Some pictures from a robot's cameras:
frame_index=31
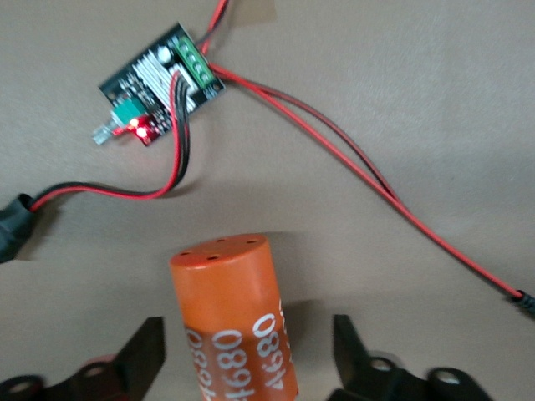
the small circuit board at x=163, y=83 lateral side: left
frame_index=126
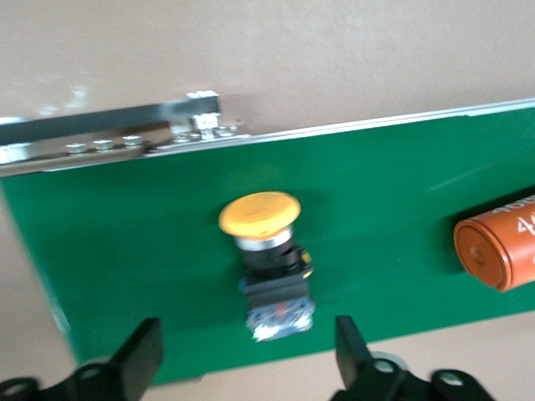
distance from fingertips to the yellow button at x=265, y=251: 3.9cm
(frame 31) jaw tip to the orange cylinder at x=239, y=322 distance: 3.5cm
